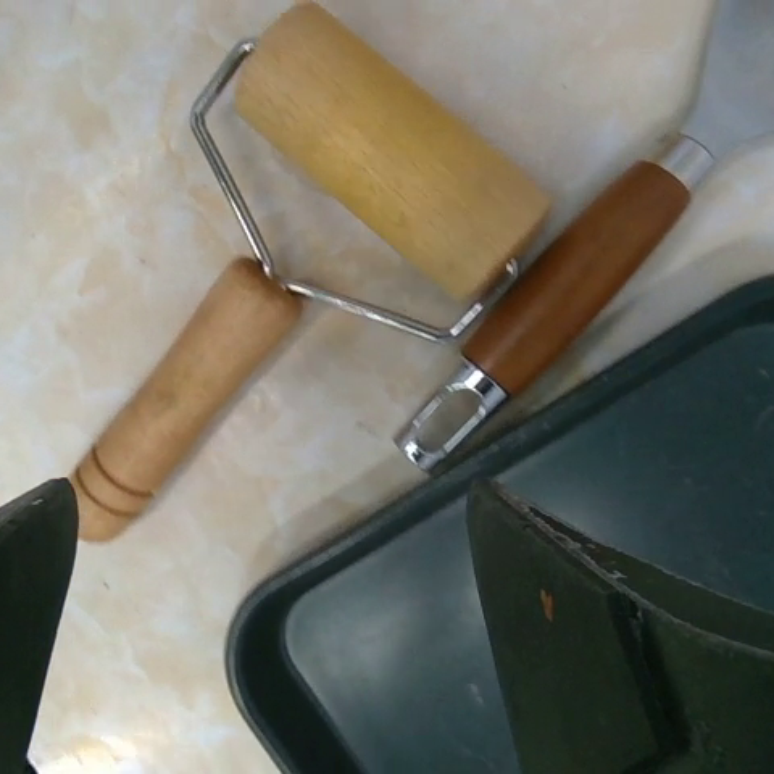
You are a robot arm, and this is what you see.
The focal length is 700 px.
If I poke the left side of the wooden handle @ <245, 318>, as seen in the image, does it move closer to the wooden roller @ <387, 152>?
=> yes
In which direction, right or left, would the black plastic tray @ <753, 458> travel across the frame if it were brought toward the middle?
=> left
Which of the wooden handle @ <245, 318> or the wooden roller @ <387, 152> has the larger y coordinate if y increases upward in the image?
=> the wooden roller
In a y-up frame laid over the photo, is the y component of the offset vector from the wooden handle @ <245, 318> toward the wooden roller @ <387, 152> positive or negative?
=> positive
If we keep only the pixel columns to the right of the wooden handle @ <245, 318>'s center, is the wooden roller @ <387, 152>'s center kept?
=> yes
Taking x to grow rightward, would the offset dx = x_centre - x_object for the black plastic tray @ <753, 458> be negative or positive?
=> negative
